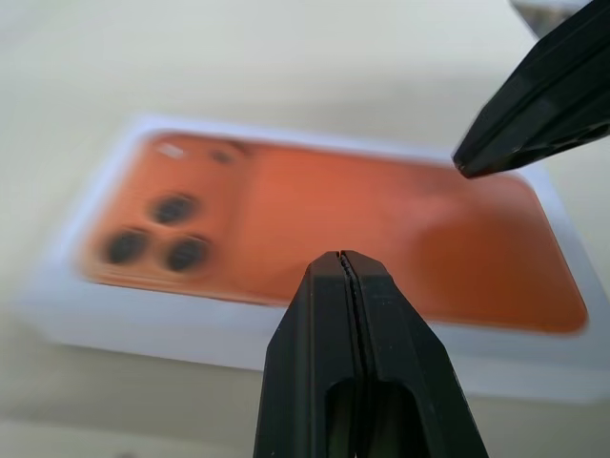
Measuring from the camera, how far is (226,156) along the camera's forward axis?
0.14m

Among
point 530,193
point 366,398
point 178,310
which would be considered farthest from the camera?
point 530,193

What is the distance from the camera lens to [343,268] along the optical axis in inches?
3.21

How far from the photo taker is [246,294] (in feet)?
0.34

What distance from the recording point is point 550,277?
117 mm

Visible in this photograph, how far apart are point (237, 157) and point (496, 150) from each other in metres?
0.09

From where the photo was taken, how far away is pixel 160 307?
0.331 feet

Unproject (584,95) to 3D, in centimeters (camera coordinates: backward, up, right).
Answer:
(-9.7, 3.5, 7.3)

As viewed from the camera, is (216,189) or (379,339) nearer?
(379,339)

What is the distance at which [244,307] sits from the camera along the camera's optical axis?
3.99 inches

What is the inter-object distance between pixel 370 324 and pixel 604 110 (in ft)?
0.29

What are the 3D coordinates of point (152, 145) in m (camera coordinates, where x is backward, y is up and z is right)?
(-0.140, 0.032, -0.057)

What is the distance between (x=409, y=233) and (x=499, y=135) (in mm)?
39

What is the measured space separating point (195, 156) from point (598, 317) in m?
0.14

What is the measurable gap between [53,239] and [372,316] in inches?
4.35

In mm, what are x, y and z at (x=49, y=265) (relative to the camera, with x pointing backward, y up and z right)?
(-107, -10, -74)

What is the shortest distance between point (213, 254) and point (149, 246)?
2.0cm

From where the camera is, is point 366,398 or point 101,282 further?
point 101,282

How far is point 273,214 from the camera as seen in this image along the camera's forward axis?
0.12 meters

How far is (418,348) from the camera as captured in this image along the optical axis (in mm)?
62

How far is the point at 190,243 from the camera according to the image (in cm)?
10.9

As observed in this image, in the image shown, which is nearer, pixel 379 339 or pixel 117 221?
pixel 379 339

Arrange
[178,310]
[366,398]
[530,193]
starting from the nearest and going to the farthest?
[366,398], [178,310], [530,193]
